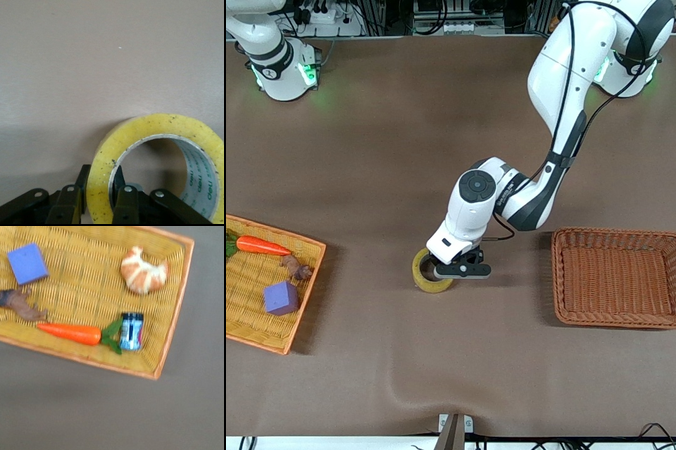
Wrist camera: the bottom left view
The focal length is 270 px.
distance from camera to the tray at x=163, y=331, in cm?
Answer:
58.6 centimetres, roughly.
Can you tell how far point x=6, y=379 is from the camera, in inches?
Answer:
Close to 24.1 inches.
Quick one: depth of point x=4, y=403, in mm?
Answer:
616 millimetres from the camera.
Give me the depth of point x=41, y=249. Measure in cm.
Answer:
Roughly 59.1 centimetres from the viewpoint.
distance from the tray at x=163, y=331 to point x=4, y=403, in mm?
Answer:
Best guess: 396 millimetres.
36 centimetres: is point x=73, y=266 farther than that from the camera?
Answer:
Yes.
